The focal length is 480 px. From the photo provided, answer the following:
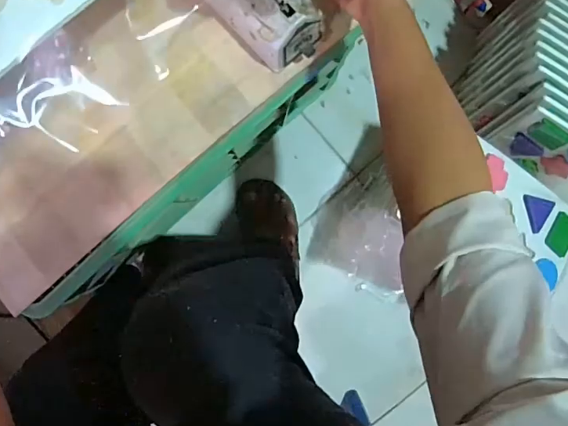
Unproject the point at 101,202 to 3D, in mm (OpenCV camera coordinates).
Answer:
(-221, -14, 557)

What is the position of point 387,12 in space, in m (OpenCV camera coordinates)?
(0.104, -0.187, 0.422)

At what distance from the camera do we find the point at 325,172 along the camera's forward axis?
2.909ft

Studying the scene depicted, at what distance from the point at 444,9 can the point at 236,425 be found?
0.850m

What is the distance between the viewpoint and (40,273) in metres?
0.550

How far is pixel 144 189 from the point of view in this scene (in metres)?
0.553

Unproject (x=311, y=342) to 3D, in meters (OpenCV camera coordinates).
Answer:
(0.056, 0.243, 0.894)

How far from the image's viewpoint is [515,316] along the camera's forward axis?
247 mm

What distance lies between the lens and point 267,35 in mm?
491

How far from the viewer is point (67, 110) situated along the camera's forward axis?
52.6cm

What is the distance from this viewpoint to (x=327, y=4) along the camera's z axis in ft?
1.787

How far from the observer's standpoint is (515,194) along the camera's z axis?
0.658m

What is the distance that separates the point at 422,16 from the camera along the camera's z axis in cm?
86.3
